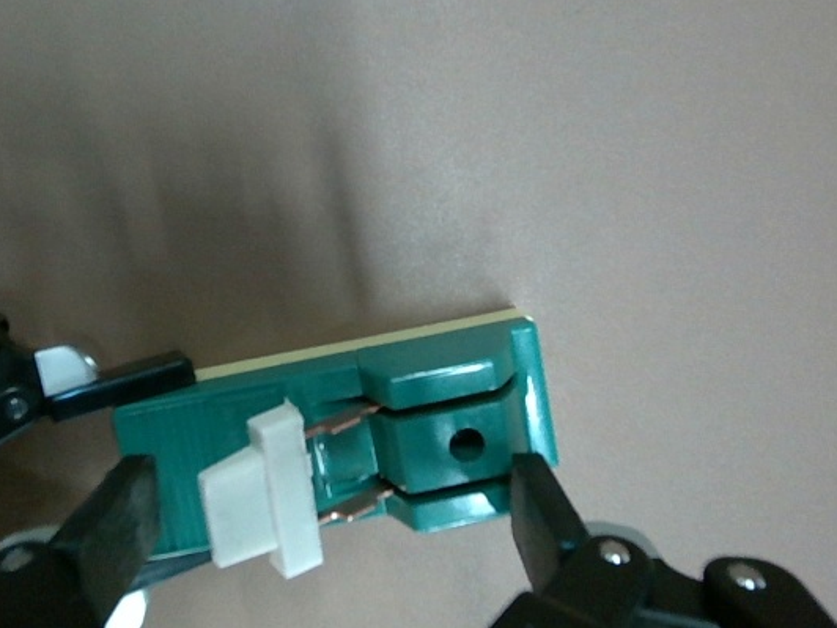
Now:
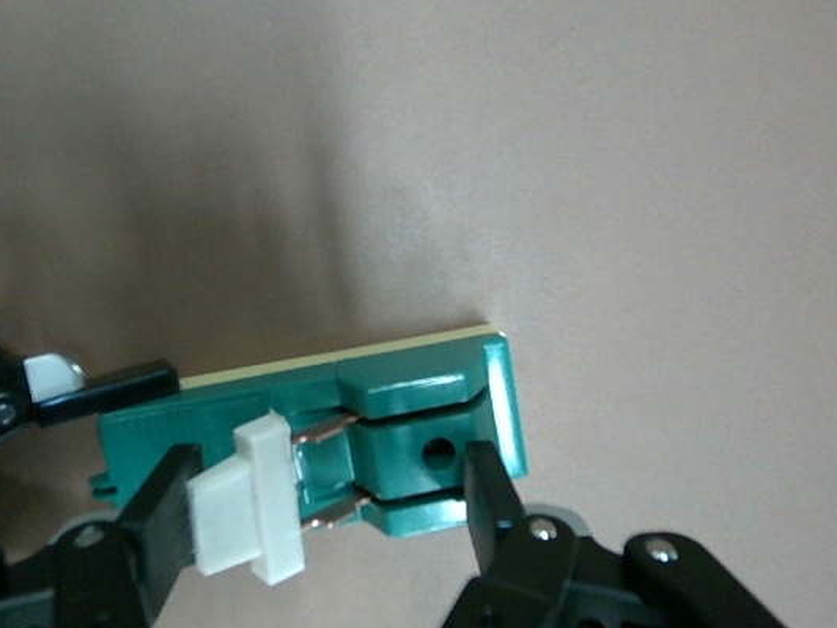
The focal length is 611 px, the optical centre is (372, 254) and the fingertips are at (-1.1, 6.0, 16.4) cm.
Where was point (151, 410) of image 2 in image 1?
[167, 402]
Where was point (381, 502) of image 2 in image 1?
[406, 495]
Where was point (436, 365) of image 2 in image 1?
[462, 353]
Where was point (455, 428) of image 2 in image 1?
[484, 418]
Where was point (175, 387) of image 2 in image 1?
[191, 379]
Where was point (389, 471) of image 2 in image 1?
[414, 462]
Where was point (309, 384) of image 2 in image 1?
[329, 374]
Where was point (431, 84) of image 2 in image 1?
[450, 58]
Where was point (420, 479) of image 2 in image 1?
[448, 471]
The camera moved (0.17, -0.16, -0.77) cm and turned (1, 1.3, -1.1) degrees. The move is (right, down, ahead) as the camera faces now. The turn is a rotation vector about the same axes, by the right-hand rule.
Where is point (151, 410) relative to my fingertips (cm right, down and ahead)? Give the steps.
Same point in image 1: (167, 402)
Lens distortion: small
Corrected for the turn = (167, 402) rotated by (-1, -1.3, 1.1) degrees = (148, 410)
Disparity in x = 148 - 151 = -3 px, too small to triangulate
Depth by eye ≈ 16.8 cm
Right of the camera = (x - centre x) * depth / focal length = (151 - 372) * 16.8 / 611 = -6.1 cm
Down from the camera = (y - centre y) * depth / focal length = (410 - 254) * 16.8 / 611 = 4.3 cm
From the fingertips = (right, down, depth) - fingertips = (-6.1, 4.3, 16.8) - (-1.1, 6.0, 16.4) = (-5.0, -1.7, 0.4) cm
Between the fingers? maybe
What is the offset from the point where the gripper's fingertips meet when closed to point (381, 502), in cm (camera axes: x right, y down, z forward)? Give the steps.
Same point in image 1: (406, 495)
Lens distortion: small
Corrected for the turn = (406, 495) rotated by (-1, -1.3, 1.1) degrees = (388, 508)
Disparity in x = 388 - 381 = 7 px, too small to triangulate
Depth by eye ≈ 16.1 cm
Right of the camera = (x - centre x) * depth / focal length = (381 - 372) * 16.1 / 611 = 0.2 cm
Down from the camera = (y - centre y) * depth / focal length = (502 - 254) * 16.1 / 611 = 6.5 cm
From the fingertips = (right, down, depth) - fingertips = (0.2, 6.5, 16.1) - (-1.1, 6.0, 16.4) = (1.3, 0.5, -0.3) cm
Between the fingers? yes
